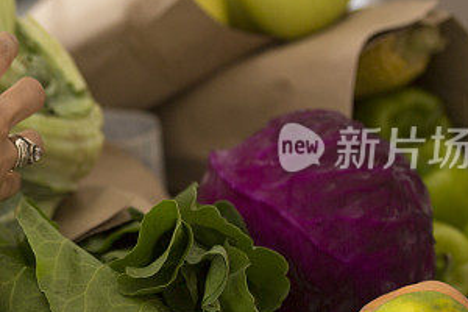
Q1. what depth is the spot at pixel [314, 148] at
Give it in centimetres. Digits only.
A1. 113.3

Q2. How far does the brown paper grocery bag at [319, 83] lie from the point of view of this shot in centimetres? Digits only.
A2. 131.5

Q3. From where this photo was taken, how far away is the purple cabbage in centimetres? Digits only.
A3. 110.6

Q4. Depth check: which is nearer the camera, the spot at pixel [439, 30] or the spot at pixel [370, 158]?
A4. spot at pixel [370, 158]

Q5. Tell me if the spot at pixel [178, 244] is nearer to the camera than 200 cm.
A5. Yep.

